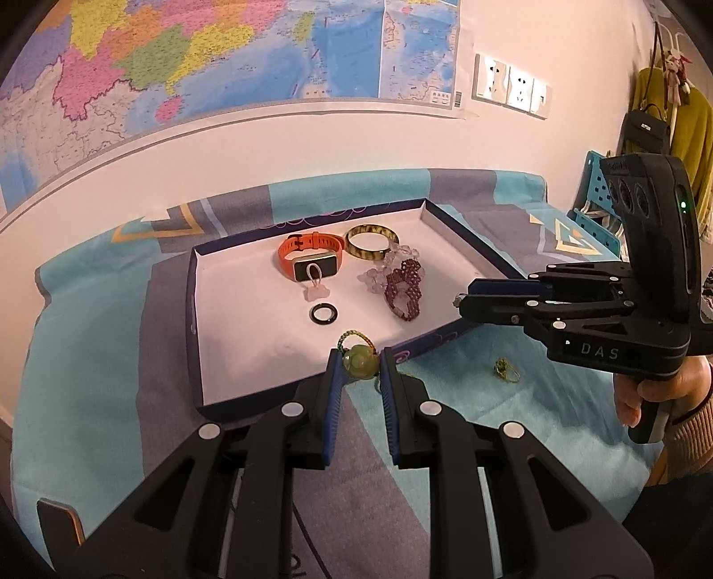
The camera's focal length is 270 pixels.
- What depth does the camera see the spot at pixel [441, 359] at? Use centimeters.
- Somewhere near 20.6 centimeters.
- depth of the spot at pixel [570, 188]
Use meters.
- 0.628 meters from the camera.
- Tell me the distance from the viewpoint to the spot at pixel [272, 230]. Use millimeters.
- It's roughly 284 millimeters from the lens.
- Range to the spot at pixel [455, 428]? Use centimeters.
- The spot at pixel [455, 428] sits about 6.8 centimeters away.
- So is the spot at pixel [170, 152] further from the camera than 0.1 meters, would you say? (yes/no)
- Yes
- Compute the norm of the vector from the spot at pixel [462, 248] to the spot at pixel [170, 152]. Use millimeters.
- About 384 millimeters, straight-line.
